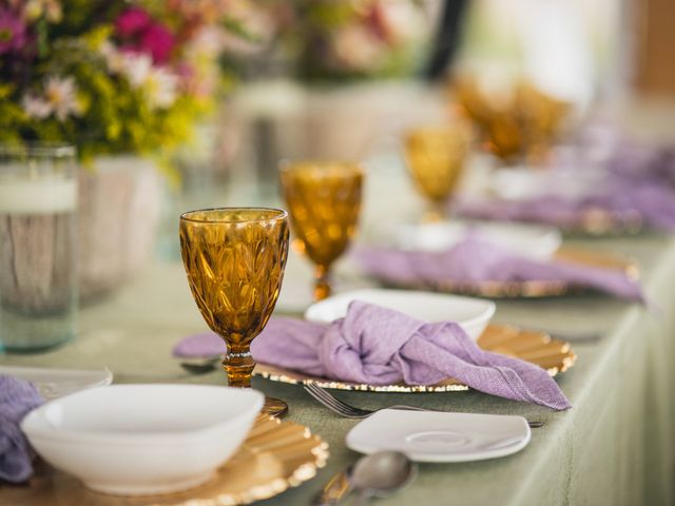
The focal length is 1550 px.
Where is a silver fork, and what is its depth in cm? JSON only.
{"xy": [366, 412], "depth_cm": 131.7}
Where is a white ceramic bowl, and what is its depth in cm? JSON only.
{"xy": [143, 433], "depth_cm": 116.0}
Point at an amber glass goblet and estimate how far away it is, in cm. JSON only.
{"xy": [235, 277], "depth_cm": 127.9}
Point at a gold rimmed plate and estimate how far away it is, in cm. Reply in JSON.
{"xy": [487, 341], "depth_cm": 151.5}
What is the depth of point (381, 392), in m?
1.386
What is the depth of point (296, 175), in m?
1.736
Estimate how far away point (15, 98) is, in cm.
172.8
